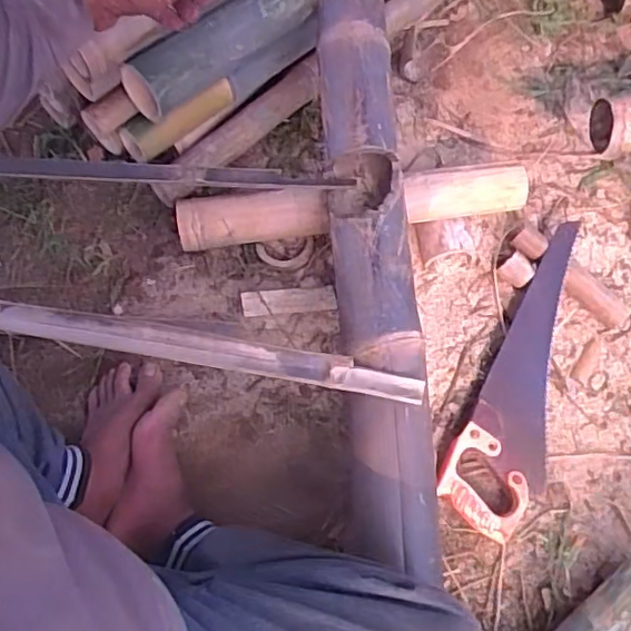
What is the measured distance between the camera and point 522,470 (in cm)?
80.2

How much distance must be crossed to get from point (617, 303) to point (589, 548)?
14.42 inches

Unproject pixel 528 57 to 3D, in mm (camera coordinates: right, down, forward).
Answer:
(397, -482, 1173)

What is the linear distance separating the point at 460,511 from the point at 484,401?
5.83 inches

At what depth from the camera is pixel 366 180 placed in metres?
0.85

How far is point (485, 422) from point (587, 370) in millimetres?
193

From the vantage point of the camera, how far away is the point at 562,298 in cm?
94.0

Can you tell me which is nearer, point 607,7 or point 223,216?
point 223,216

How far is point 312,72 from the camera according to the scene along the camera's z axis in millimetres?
989

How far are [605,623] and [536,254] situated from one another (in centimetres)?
49.2

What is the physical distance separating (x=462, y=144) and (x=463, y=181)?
22.0 cm

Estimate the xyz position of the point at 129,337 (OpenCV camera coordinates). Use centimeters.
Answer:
(-22.4, 2.7, 74.7)

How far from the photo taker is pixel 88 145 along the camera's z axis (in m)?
0.97

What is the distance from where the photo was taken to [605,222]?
1.01 meters

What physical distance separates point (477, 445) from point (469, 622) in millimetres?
291

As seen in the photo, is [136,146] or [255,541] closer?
[255,541]

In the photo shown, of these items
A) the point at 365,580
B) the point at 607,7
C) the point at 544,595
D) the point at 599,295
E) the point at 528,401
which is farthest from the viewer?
the point at 607,7

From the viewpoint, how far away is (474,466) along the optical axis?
2.701 feet

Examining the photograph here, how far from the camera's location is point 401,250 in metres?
0.76

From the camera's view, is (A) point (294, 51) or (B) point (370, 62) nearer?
(B) point (370, 62)

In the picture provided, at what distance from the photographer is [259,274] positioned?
0.90 meters

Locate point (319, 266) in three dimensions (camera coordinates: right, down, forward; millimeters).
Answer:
(6, -71, 909)

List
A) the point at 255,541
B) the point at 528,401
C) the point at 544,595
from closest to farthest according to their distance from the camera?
the point at 255,541
the point at 544,595
the point at 528,401
